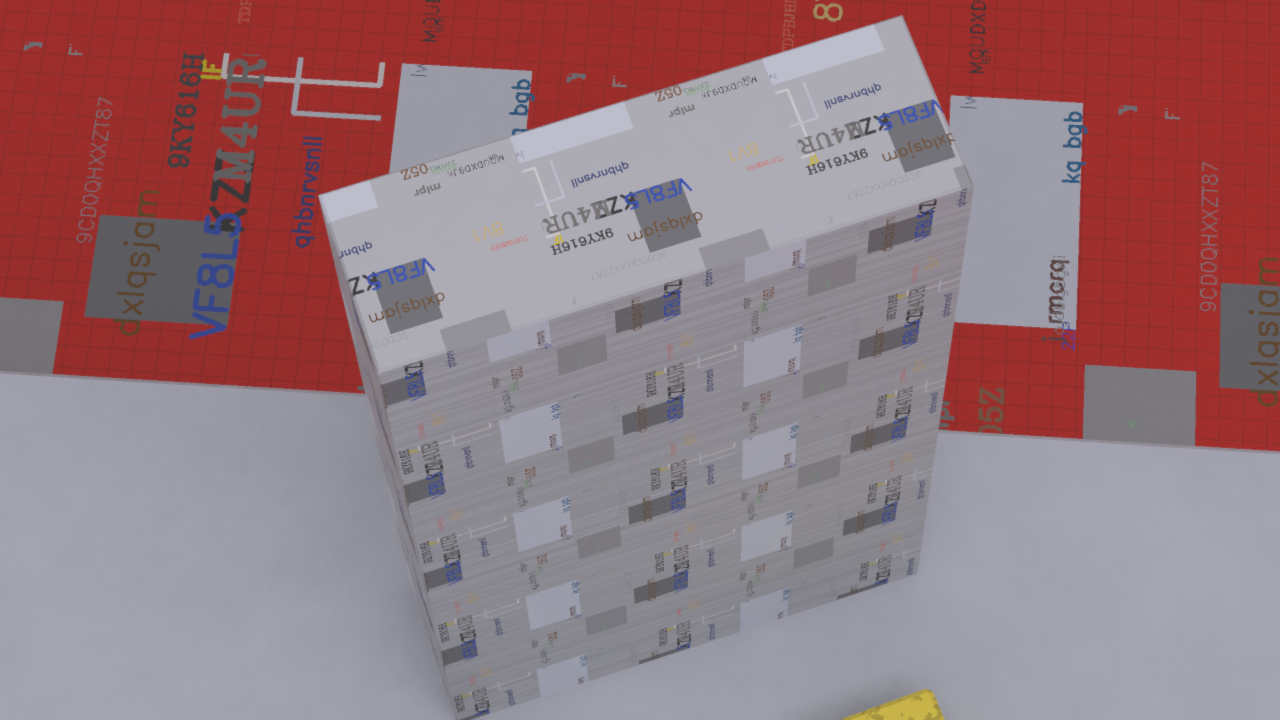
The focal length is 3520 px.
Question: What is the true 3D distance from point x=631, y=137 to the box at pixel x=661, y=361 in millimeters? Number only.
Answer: 72

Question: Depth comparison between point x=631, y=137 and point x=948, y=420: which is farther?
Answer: point x=948, y=420

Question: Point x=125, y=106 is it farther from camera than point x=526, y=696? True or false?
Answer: True.

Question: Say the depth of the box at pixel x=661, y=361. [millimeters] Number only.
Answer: 1040

